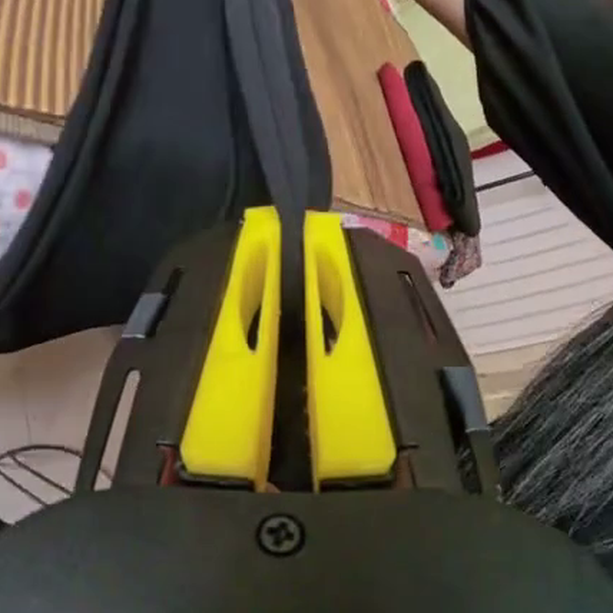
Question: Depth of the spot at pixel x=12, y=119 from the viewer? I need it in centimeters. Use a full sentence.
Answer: The spot at pixel x=12, y=119 lies at roughly 12.9 centimeters from the camera.

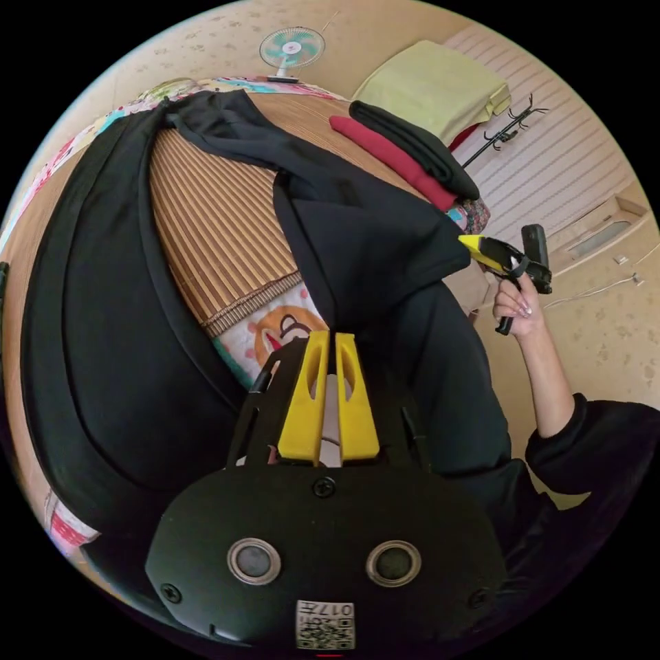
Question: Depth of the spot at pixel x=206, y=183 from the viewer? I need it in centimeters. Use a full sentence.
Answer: The spot at pixel x=206, y=183 lies at roughly 14.2 centimeters from the camera.

